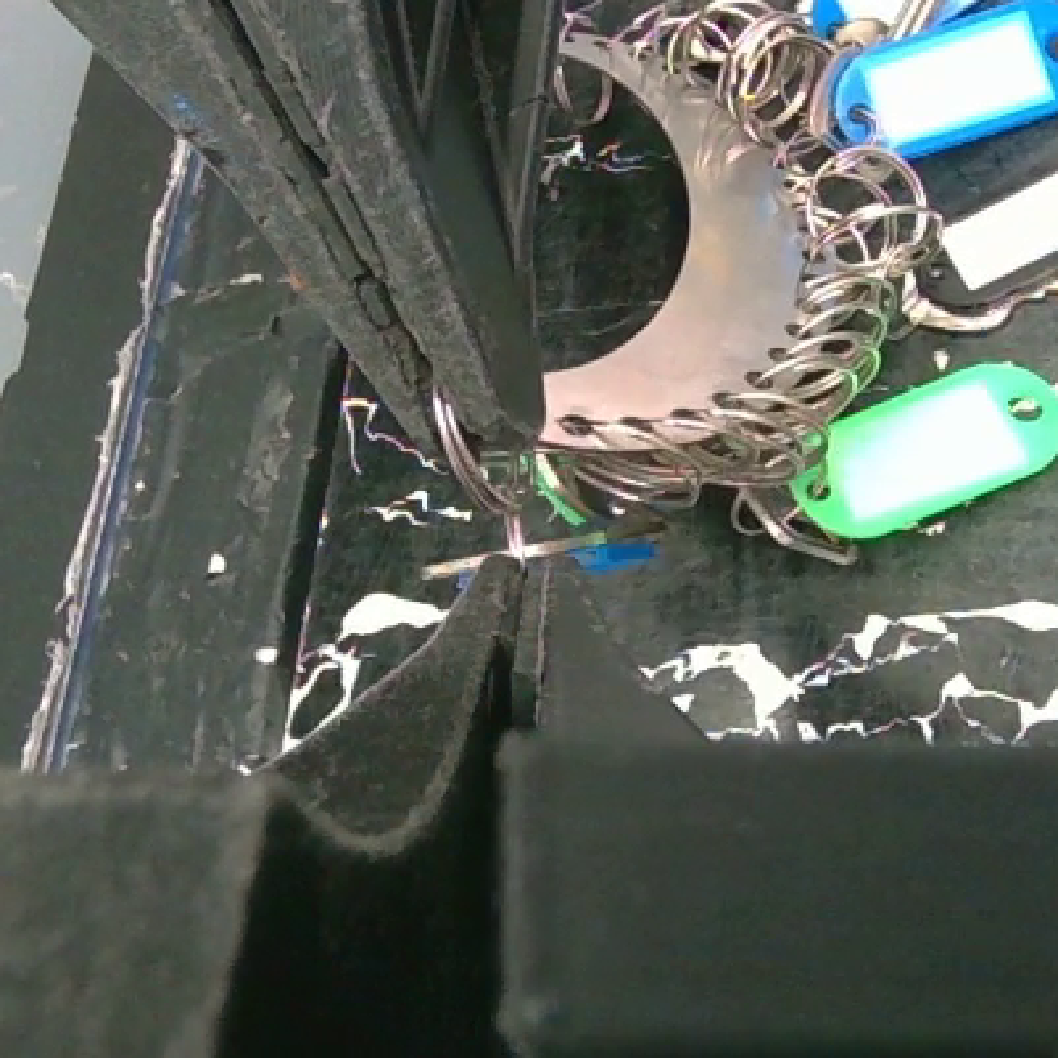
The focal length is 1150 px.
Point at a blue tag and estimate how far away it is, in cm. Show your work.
Pixel: (945, 88)
Edges: (947, 25), (983, 136)
Span in pixels = sqrt((983 - 947)^2 + (136 - 25)^2) = 117 px
Actual span ≈ 2.1 cm
Depth = focal length * actual span / span in pixels = 1150 * 2.1 / 117 = 20.6 cm
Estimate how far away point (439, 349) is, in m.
0.125
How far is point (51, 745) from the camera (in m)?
0.280
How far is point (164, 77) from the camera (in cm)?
11.5
